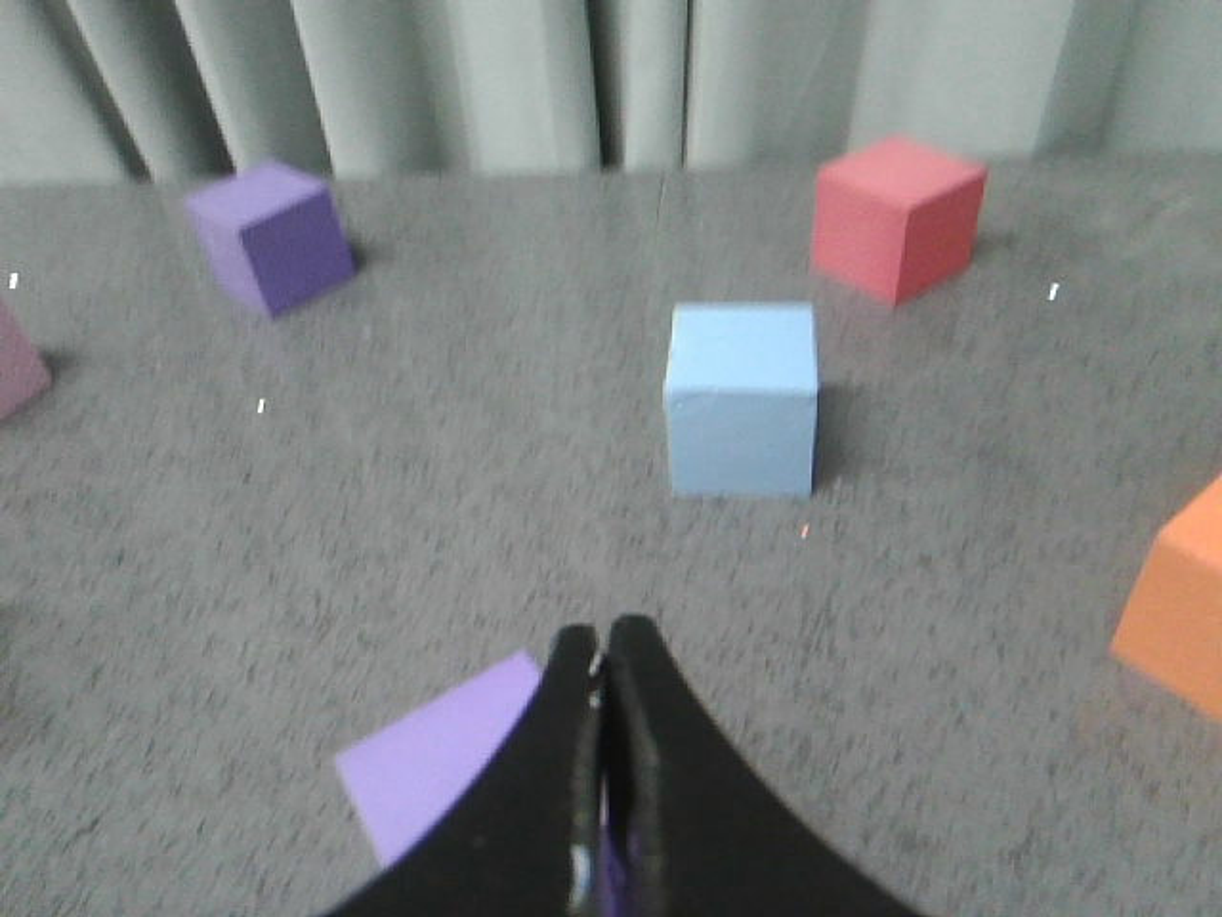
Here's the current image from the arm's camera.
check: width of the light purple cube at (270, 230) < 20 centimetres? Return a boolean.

True

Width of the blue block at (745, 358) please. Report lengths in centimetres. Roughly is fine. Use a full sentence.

The width of the blue block at (745, 358) is 6 centimetres.

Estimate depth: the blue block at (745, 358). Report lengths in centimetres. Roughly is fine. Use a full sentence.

The blue block at (745, 358) is at a depth of 38 centimetres.

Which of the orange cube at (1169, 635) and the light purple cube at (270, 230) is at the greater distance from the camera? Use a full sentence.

Of the two, the orange cube at (1169, 635) and the light purple cube at (270, 230), the farther is the light purple cube.

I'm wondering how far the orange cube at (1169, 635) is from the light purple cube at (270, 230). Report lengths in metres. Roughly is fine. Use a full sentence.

A straight line from the light purple cube at (270, 230) to the orange cube at (1169, 635) would be 0.46 metres long.

